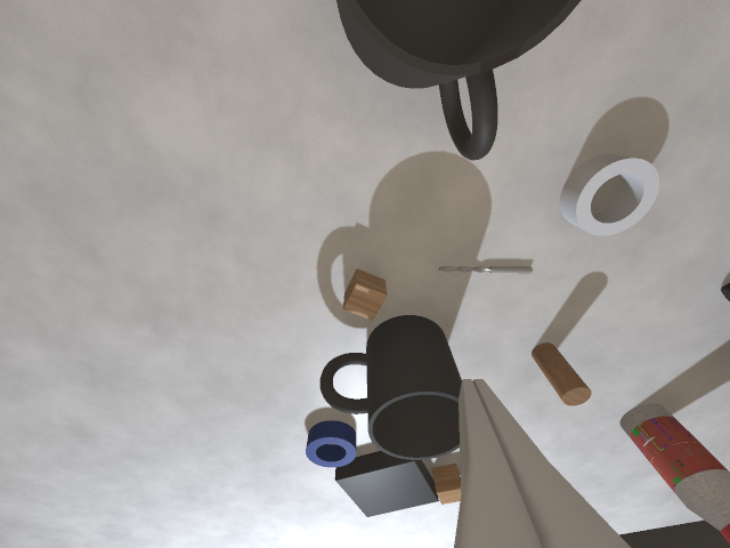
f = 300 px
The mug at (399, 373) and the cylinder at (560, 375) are 14.1 cm apart.
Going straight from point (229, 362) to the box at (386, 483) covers 22.6 cm.
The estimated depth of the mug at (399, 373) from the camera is 20.7 cm.
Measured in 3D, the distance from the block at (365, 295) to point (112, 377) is 26.6 cm.
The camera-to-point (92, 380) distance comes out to 29.4 cm.
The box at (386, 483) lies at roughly 34.8 cm from the camera.
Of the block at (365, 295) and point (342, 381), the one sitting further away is point (342, 381).
